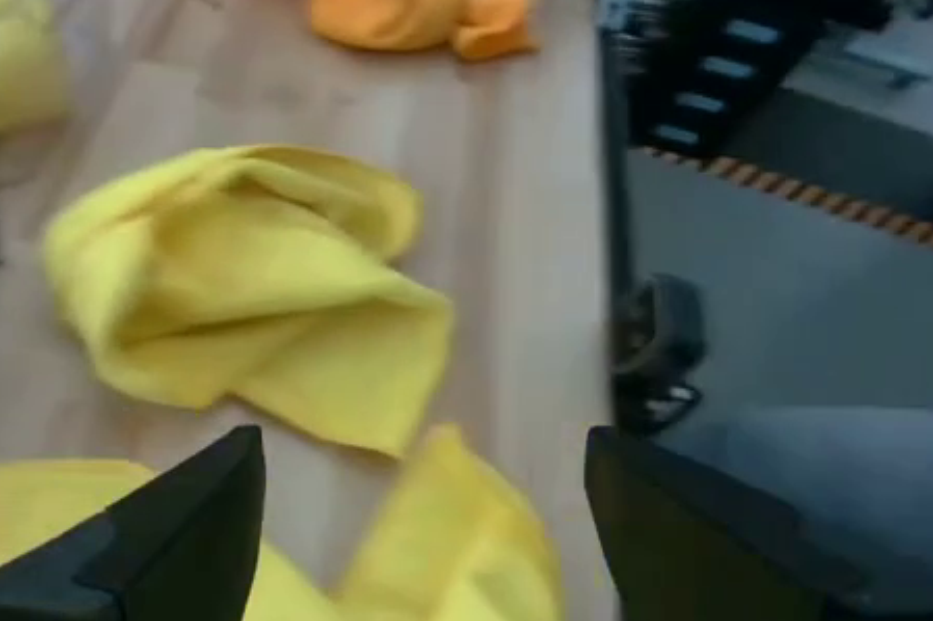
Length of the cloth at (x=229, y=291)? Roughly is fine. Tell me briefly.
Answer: Best guess, 20cm.
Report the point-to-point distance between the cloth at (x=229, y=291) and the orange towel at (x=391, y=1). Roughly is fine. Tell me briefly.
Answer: Looks like 27cm.
